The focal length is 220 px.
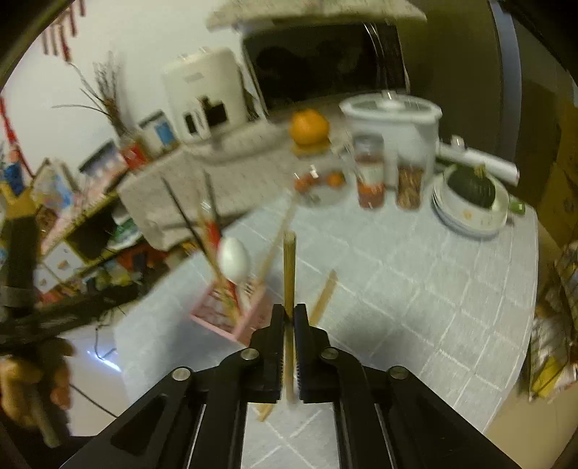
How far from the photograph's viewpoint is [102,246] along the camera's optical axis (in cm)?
74.1

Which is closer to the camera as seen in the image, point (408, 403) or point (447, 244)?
point (408, 403)

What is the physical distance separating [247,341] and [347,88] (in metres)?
0.644

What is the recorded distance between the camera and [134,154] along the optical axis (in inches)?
21.29

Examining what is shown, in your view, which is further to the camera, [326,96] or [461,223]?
[326,96]

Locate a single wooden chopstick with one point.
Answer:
[289,267]

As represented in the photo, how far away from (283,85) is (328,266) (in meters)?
0.473

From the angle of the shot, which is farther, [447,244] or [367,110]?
[367,110]

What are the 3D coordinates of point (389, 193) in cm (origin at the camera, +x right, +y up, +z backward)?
(22.1, 13.5, -45.0)

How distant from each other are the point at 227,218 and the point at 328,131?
456 millimetres

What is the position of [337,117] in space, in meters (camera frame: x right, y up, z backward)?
(0.142, 0.417, -0.576)

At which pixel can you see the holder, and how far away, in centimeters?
[224, 317], 28.9 centimeters

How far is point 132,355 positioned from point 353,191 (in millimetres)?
597

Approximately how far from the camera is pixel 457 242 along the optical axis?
0.320m

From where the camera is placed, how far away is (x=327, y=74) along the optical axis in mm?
444

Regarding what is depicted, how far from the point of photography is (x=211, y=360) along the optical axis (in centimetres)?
29.9

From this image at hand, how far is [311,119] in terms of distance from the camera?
364 millimetres

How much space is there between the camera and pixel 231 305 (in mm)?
274

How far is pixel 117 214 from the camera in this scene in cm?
72.3
